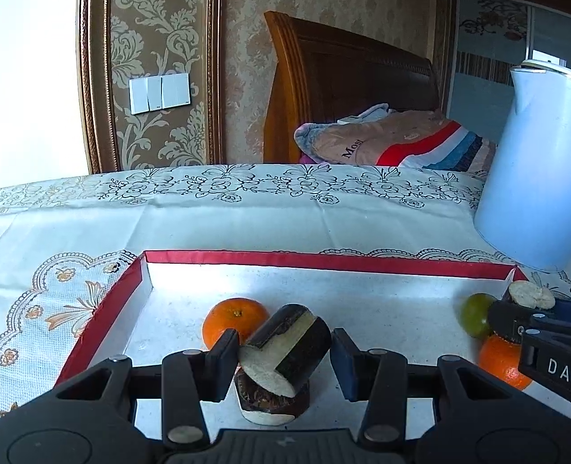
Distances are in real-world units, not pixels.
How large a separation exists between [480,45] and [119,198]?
3.70m

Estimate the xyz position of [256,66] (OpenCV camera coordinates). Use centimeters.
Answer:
(-9.6, -56.5, 104.4)

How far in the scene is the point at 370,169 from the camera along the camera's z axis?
539 millimetres

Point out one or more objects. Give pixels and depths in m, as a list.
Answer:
- pale blue kettle (547,173): 0.277 m
- wooden headboard (333,75): 1.205 m
- red-rimmed tray (324,260): 0.247 m
- orange (234,318): 0.186 m
- green fruit (476,316): 0.206 m

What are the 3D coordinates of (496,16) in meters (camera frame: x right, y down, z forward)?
(2.123, -2.249, 2.369)

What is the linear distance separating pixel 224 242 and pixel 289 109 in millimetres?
862

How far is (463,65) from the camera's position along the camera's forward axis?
2.85 m

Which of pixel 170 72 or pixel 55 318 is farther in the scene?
pixel 170 72

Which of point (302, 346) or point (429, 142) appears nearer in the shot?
point (302, 346)

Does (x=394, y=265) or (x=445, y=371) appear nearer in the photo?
(x=445, y=371)

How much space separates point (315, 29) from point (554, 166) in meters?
1.11

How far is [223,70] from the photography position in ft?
3.08

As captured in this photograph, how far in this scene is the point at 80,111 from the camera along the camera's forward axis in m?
0.62

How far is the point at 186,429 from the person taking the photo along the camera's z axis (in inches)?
2.33

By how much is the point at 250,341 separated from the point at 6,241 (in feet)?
1.20

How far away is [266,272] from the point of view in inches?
9.70

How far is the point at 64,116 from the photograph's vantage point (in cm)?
61.0

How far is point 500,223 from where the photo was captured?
0.33m
